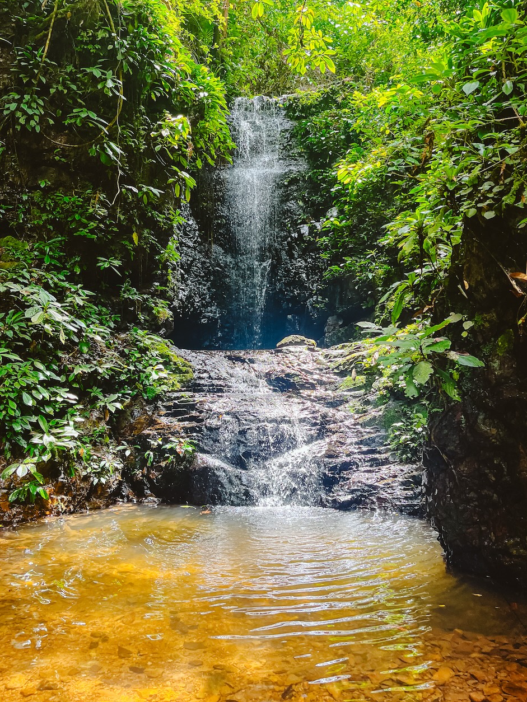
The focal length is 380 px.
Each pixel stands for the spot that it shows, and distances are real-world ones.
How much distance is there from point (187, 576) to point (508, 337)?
2.66 metres

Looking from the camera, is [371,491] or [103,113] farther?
[103,113]

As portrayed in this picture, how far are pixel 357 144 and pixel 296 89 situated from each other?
7032 millimetres

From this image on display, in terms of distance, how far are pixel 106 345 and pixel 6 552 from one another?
3.08 metres

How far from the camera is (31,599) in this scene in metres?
2.30

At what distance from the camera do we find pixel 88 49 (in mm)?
5672

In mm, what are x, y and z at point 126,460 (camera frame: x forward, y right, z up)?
(5158, -1857, -1478)

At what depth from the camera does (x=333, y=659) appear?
1.79 metres

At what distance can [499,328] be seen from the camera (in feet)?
7.47

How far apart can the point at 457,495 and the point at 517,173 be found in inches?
79.8

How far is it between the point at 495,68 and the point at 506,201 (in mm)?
1012

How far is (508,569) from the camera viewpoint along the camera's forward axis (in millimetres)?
2277

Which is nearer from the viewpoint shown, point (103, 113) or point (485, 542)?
point (485, 542)

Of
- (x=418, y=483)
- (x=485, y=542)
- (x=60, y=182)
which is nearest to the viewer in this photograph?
(x=485, y=542)

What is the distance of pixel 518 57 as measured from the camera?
2.17m

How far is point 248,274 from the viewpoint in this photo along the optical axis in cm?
1098

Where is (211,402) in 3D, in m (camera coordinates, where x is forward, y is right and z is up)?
(6.13, -0.83, -0.82)

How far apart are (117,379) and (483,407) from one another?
480 cm

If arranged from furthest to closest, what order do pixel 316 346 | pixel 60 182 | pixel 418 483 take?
pixel 316 346 > pixel 60 182 > pixel 418 483

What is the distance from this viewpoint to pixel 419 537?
3.42 metres

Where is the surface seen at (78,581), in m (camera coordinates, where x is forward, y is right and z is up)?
(2.57, -1.24, -1.54)

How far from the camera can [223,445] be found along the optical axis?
17.9ft

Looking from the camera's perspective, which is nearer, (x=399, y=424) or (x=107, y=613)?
(x=107, y=613)
